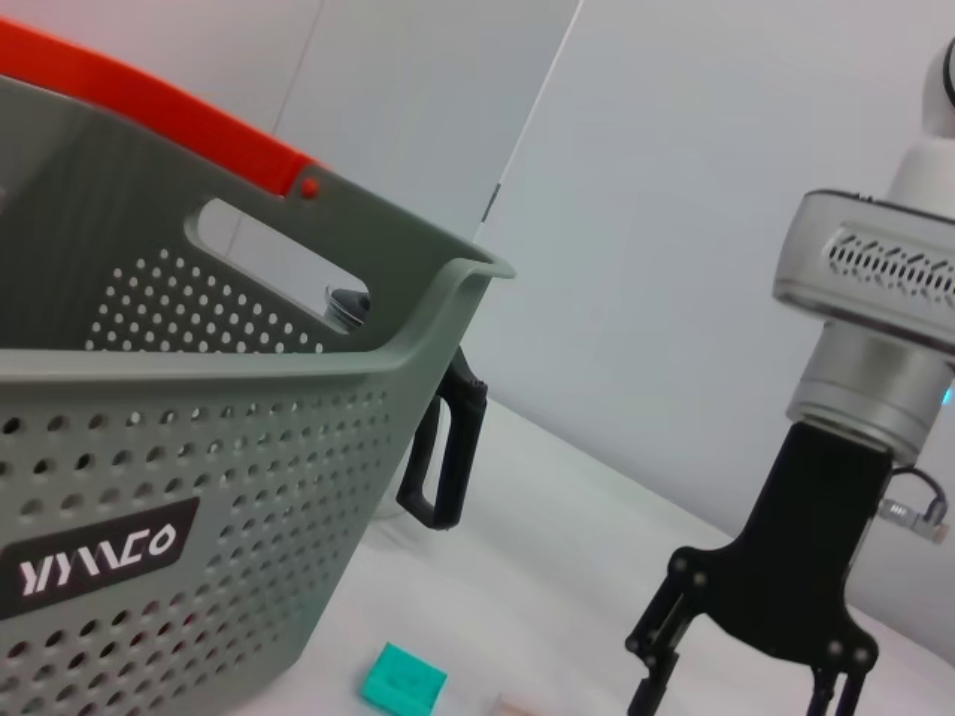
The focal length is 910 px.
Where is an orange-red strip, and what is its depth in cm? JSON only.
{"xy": [166, 109], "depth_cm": 44.1}
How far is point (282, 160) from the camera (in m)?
0.42
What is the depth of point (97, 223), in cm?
44.8
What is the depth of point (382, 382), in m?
0.30
